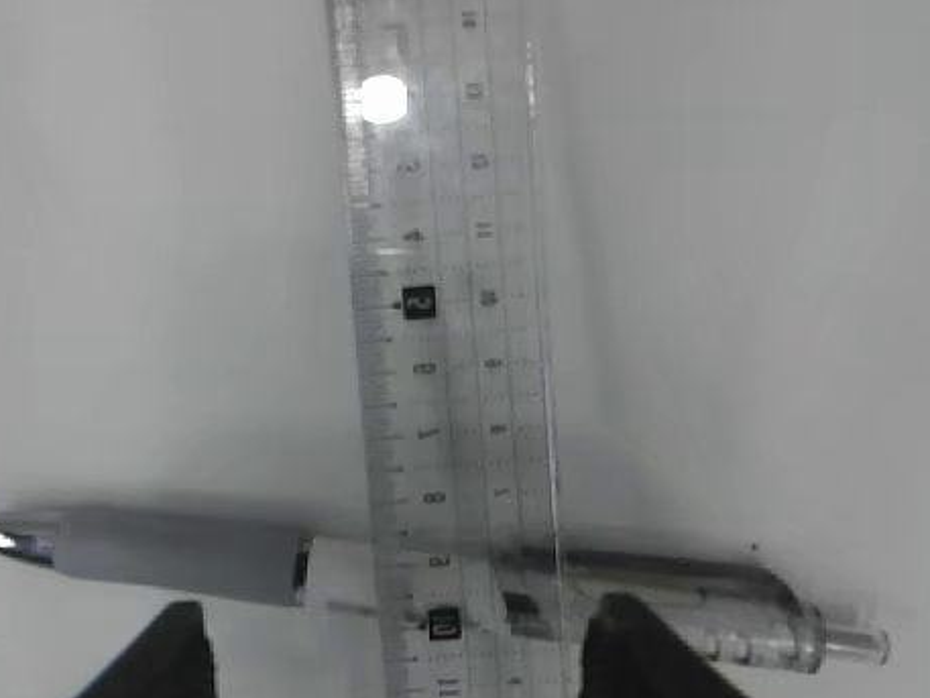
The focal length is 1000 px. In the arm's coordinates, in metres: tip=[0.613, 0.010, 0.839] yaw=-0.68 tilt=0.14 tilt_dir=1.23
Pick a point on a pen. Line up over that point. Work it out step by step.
Pen: at (355, 572)
Spot straight below the gripper: (398, 508)
Error right in the image: about -0.007 m
Error up in the image: about -0.011 m
Image right, in the arm's axes = (cos(yaw), sin(yaw)) = (cos(-0.68), sin(-0.68)) = (0.778, -0.629)
Image up, in the arm's axes = (-sin(yaw), cos(yaw)) = (0.629, 0.778)
Move = error right * image right + error up * image up = -0.007 * (0.778, -0.629) + (-0.011) * (0.629, 0.778) = (-0.012, -0.004) m
Goal = tip + move = (0.613, 0.010) + (-0.012, -0.004) = (0.601, 0.006) m
Length of the move = sqrt((-0.012)^2 + (-0.004)^2) = 0.013 m
Lined up before moving (within 0.02 m)? 0.013 < 0.02, so yes
